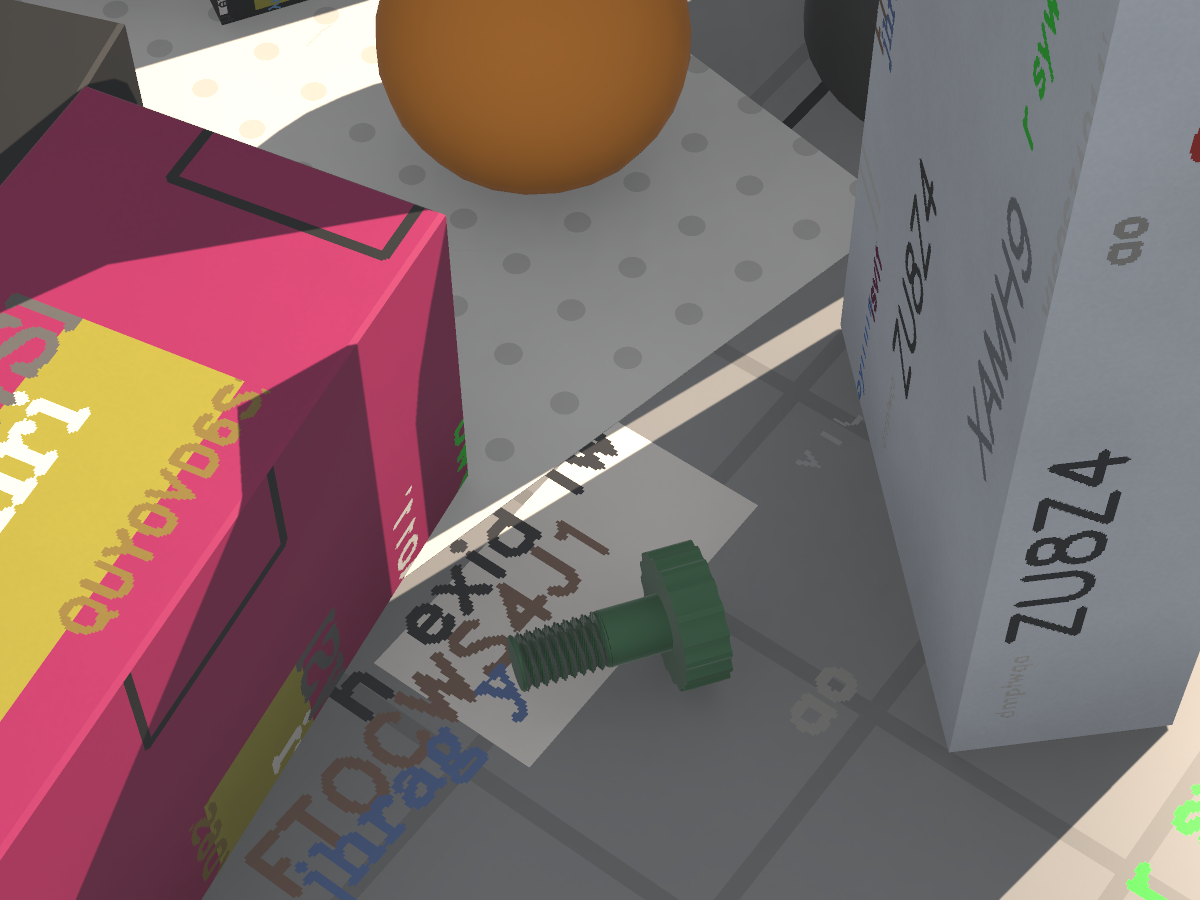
Ranking point (97, 786) and point (630, 860) by depth, the farther comes out as point (630, 860).
Between point (301, 748) and the bolt seen at (639, 628), the distance is 2.3in.
Measured point to point, point (1080, 525) and point (630, 860) are 3.7in apart.
A straight line from point (97, 786) to point (947, 328) would be 5.5in long.
